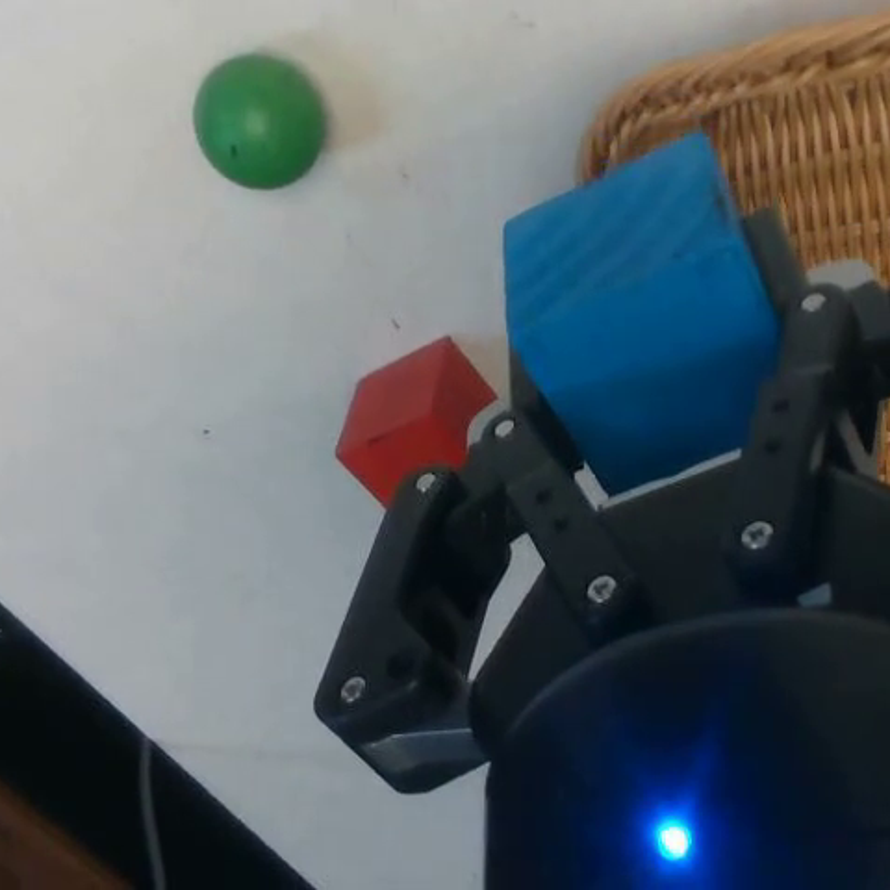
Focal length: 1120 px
Query: Ignoring the half of the frame that the green ball is in, which half remains to look at, left or right?
Result: right
Query: Suppose a detector swapped the horizontal pixel positions of the green ball and the red cube at pixel (412, 418), with x growing rightward. Would the x-value it gives the green ball be too small or too large?
Result: too large
Query: If the robot must leave behind whichever item appears nearer the bottom of the photo, which of the green ball or the red cube at pixel (412, 418) does it take?
Result: the green ball
Query: If you swept your eyes up from the bottom edge of the picture, which of the green ball or the red cube at pixel (412, 418) would you come to first?
Result: the red cube
